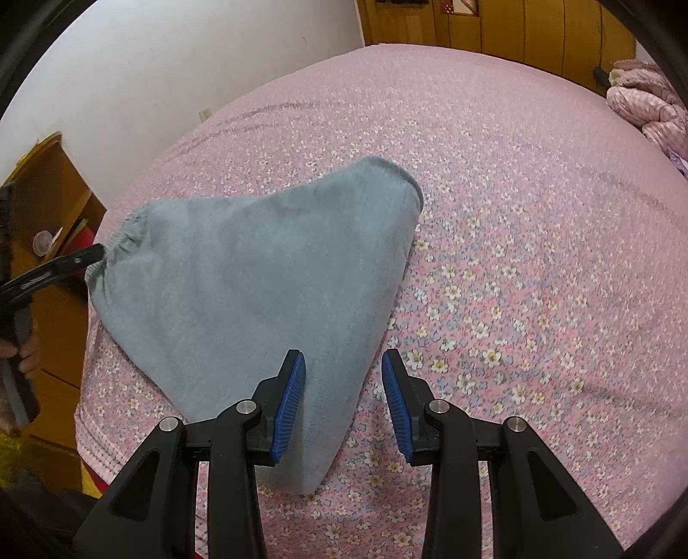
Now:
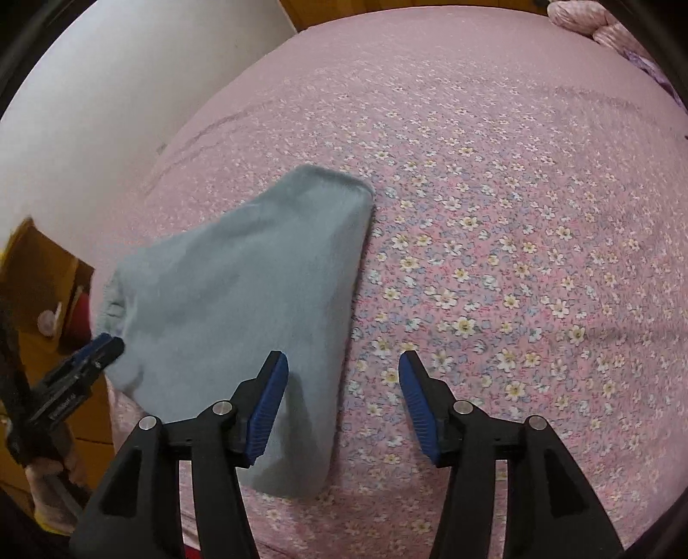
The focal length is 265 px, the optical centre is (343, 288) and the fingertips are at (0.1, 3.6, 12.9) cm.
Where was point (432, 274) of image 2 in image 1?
[471, 306]
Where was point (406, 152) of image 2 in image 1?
[466, 193]
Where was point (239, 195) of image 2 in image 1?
[296, 181]
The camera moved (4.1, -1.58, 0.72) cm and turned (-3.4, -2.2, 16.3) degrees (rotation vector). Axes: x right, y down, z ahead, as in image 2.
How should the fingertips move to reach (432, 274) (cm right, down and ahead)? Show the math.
In image 1: (471, 306)
Lens distortion: too large to triangulate
Depth by eye: about 16.5 cm
Right of the camera: about 5.8 cm
Down from the camera: about -0.9 cm
Offset = (right, down, depth) - fingertips = (5.8, -0.9, 16.5) - (0.1, 3.6, 12.9) = (5.7, -4.5, 3.6) cm
Would closing now pinch that exact spot? no
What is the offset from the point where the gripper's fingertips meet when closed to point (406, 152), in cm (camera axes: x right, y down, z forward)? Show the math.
In image 1: (466, 193)
Lens distortion: too large to triangulate
Depth by eye: about 22.2 cm
Right of the camera: about 6.0 cm
Down from the camera: about -13.0 cm
Offset = (right, down, depth) - fingertips = (6.0, -13.0, 22.2) - (0.1, 3.6, 12.9) = (5.9, -16.6, 9.3) cm
Would closing now pinch that exact spot? no
